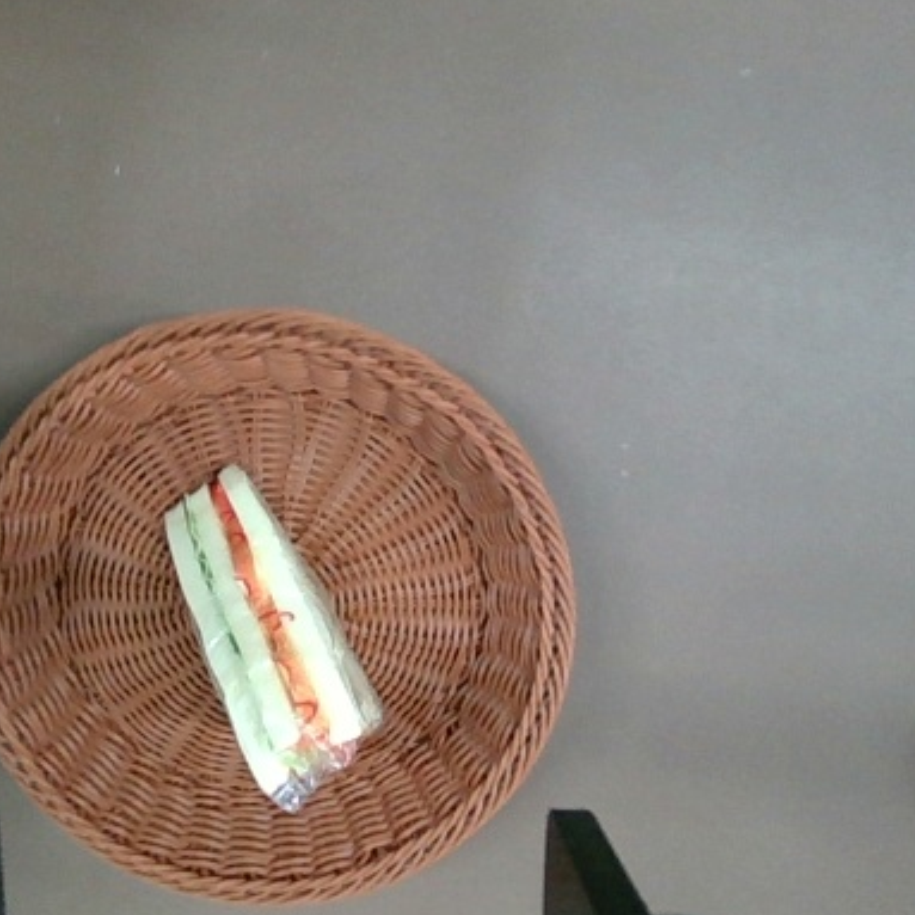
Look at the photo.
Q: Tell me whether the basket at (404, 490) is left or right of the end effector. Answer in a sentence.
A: With respect to the fingers, the basket at (404, 490) is located on the right.
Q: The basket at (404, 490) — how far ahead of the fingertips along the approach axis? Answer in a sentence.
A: The along-axis distance from the fingertips to the basket at (404, 490) works out to 0.303 metres.
